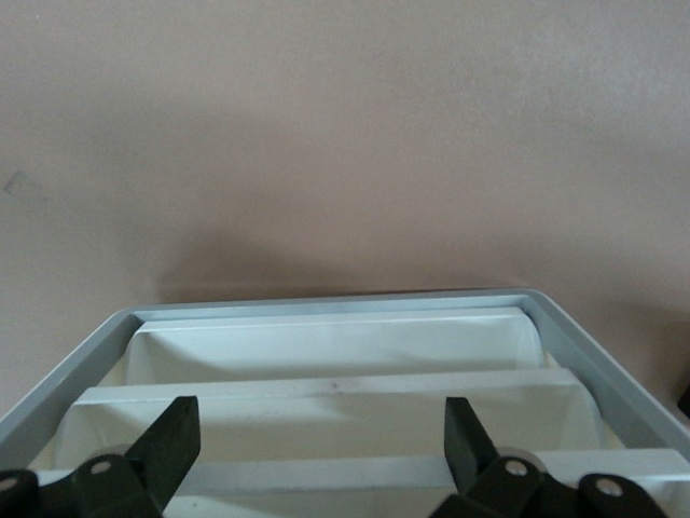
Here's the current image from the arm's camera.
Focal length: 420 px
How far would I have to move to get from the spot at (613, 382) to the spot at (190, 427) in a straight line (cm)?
about 18.0 cm
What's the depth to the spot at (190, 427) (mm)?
about 143 mm
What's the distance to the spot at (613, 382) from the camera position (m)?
about 0.187 m
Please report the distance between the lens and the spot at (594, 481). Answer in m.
about 0.098 m
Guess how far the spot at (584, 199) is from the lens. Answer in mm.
about 259 mm
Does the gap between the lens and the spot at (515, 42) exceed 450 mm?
nope
